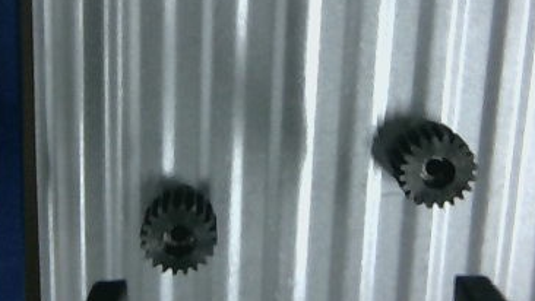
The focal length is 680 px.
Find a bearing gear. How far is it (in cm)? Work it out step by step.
Pixel: (179, 228)
Opposite edges: (151, 260), (209, 202)
Span in pixels = √((209 - 151)² + (260 - 202)²) = 82 px
Physical span ≈ 2.3 cm
Distance = focal length · physical span / span in pixels = 680 · 2.3 / 82 = 19.1 cm
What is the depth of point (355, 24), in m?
0.190
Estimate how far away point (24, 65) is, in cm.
19.5
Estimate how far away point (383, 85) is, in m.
0.193
